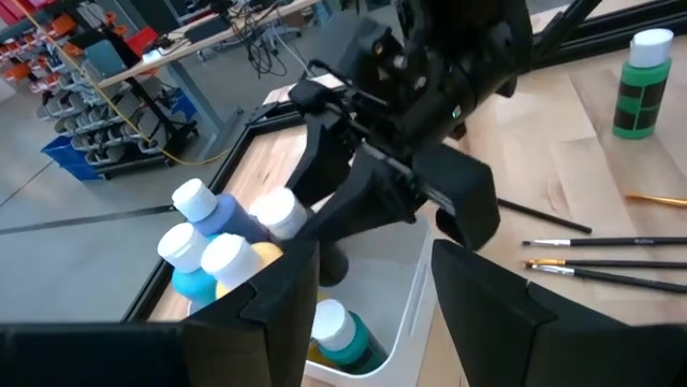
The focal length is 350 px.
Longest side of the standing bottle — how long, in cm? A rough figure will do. 10 cm.
